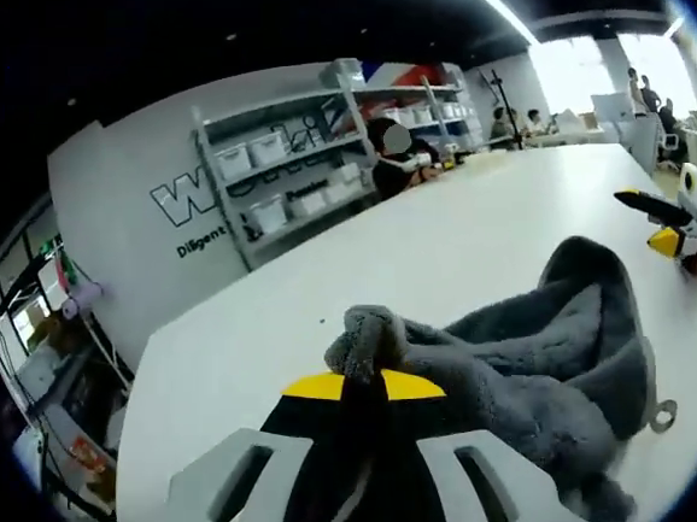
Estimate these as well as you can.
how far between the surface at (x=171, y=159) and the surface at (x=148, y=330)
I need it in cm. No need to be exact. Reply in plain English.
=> As the crow flies, the surface at (x=171, y=159) to the surface at (x=148, y=330) is 165cm.
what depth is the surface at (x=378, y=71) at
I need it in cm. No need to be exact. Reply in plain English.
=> From the lens, the surface at (x=378, y=71) is about 297cm away.
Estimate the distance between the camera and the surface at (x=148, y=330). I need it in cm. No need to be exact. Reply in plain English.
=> Along the camera's viewing axis, the surface at (x=148, y=330) is 184cm out.
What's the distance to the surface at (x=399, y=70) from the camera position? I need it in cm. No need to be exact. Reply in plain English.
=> As far as I can tell, the surface at (x=399, y=70) is 317cm from the camera.
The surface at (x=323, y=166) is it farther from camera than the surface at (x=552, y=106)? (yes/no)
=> no
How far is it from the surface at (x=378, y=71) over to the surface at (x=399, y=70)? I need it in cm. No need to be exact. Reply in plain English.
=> The direct distance between the surface at (x=378, y=71) and the surface at (x=399, y=70) works out to 49cm.
